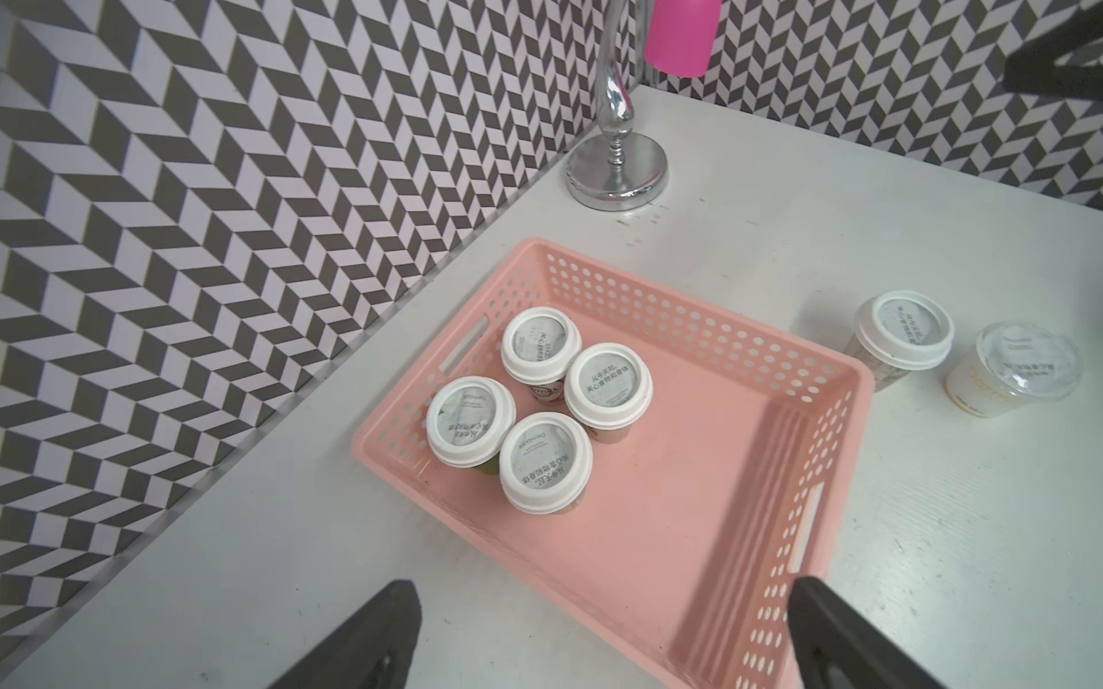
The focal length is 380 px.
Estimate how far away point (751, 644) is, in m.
0.273
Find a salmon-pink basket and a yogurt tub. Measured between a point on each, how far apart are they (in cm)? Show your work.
Salmon-pink basket: at (706, 518), depth ≈ 33.2 cm
Yogurt tub: at (473, 410), depth ≈ 32.1 cm
Difference in the image plane ≈ 21.5 cm
Depth difference = 33.2 − 32.1 = 1.1 cm
Total distance = √(difference in the image plane² + depth difference²) = √(21.5² + 1.1²) = 21.5 cm
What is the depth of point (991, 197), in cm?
48.8
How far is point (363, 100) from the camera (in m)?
0.386
